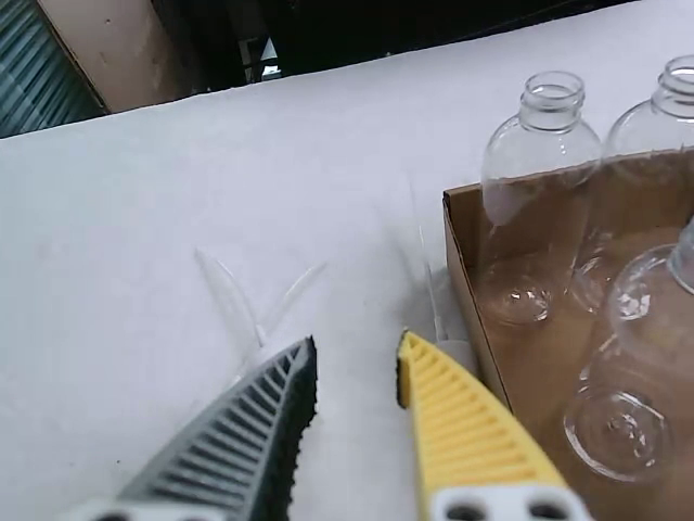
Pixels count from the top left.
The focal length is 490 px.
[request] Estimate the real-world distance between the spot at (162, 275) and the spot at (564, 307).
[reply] Around 8.8 in, point to point.
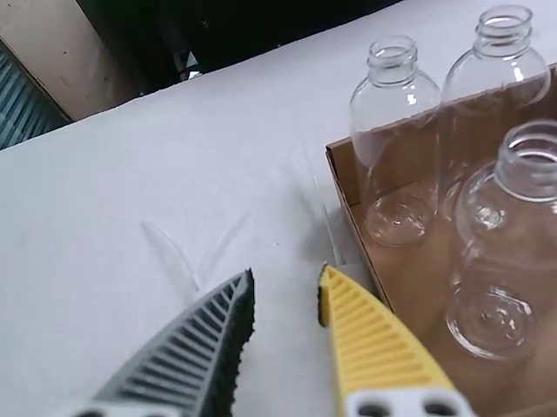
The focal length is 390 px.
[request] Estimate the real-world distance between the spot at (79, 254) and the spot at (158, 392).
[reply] Around 9.9 in, point to point.
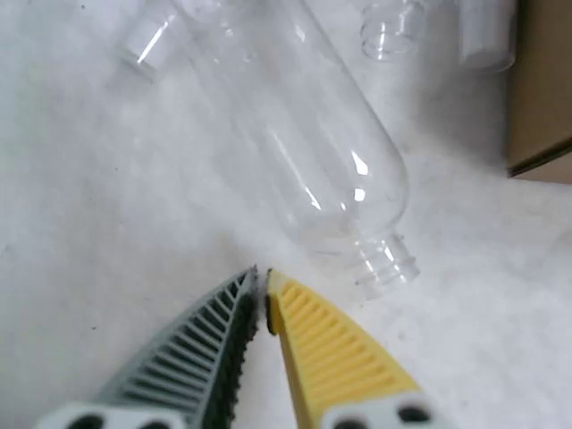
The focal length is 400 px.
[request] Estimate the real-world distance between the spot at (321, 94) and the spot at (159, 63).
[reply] Around 2.5 in, point to point.
